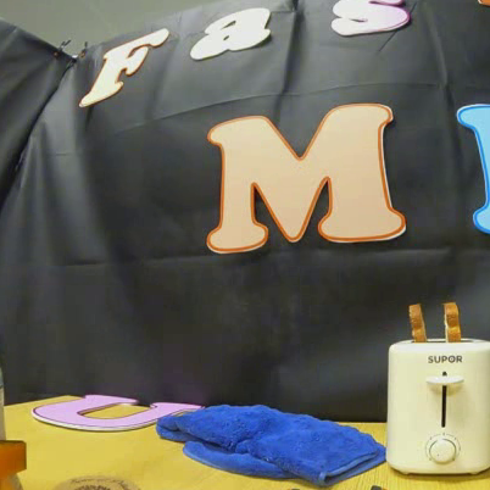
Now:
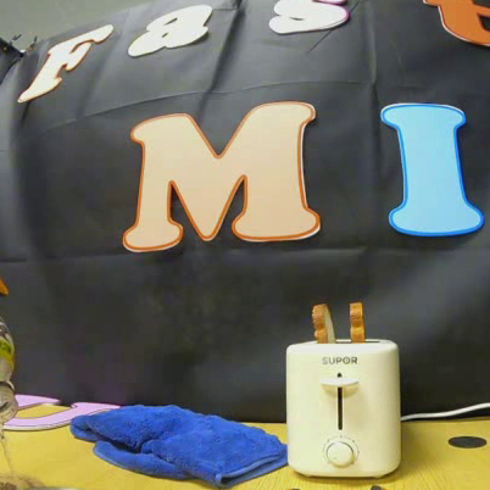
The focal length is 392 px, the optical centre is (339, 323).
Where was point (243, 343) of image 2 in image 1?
[329, 343]
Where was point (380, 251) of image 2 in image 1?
[466, 251]
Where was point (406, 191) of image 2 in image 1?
[488, 192]
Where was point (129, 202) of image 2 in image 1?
[211, 204]
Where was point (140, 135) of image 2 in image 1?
[218, 138]
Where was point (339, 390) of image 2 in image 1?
[443, 388]
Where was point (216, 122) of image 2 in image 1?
[293, 124]
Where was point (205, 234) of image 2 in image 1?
[291, 235]
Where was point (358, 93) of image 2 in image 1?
[433, 94]
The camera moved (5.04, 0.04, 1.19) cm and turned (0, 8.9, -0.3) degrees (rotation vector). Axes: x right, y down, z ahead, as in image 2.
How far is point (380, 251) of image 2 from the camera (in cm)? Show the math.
In image 1: (466, 251)
Lens distortion: too large to triangulate
Depth ≈ 69.9 cm
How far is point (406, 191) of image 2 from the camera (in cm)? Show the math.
In image 1: (488, 192)
Lens distortion: too large to triangulate
Depth ≈ 67.8 cm
